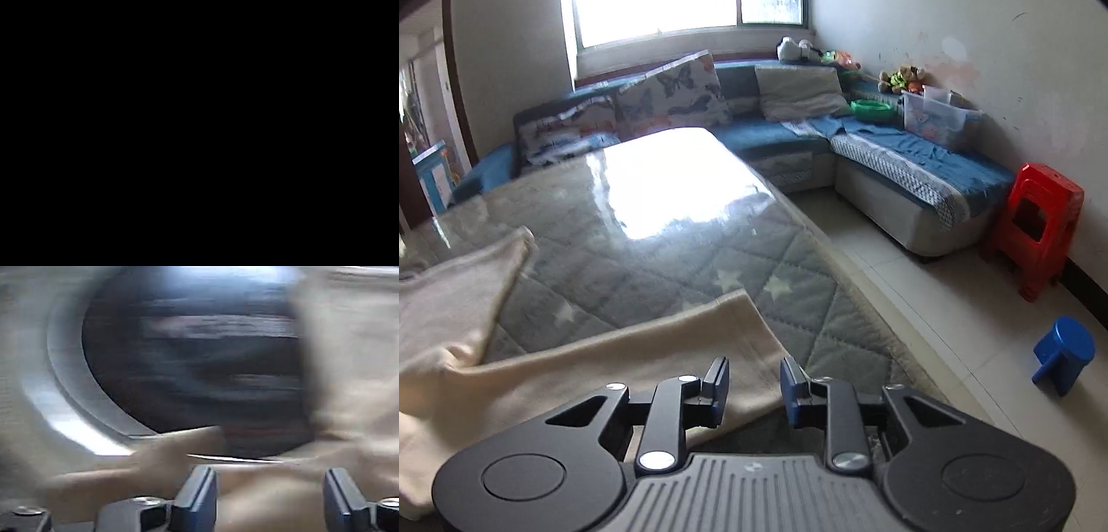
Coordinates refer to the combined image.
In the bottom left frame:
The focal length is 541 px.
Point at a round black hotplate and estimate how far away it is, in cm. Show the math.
Location: (196, 348)
Edges: (85, 362), (300, 344)
Size in the image = √((300 − 85)² + (362 − 344)²) = 216 px
Real size ≈ 13.8 cm
Depth = focal length × real size / size in the image = 541 × 13.8 / 216 = 34.6 cm
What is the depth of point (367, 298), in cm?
40.9
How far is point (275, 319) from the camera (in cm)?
37.4
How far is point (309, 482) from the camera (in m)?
0.24
